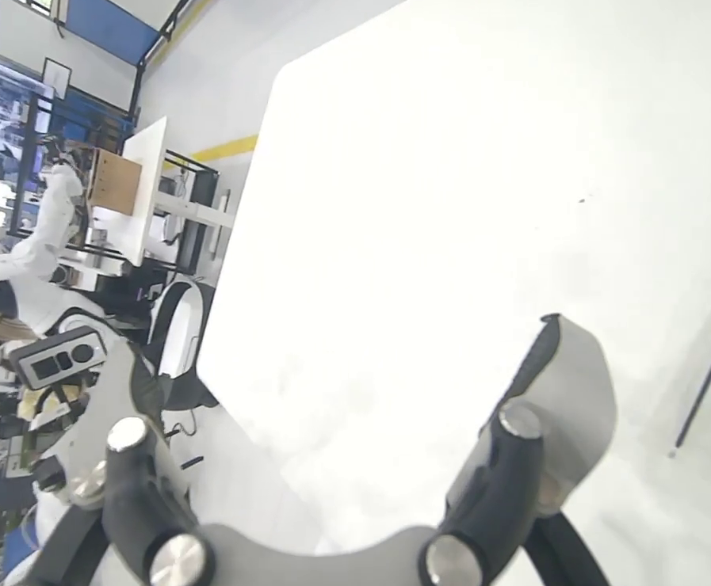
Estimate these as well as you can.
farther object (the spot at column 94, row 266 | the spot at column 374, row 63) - The spot at column 94, row 266
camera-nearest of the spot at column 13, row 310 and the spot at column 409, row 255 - The spot at column 409, row 255
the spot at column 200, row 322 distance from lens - 166.2 centimetres
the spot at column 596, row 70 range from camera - 27.9 centimetres
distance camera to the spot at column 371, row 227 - 40.9 centimetres
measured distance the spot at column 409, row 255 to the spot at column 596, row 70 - 18.5 centimetres
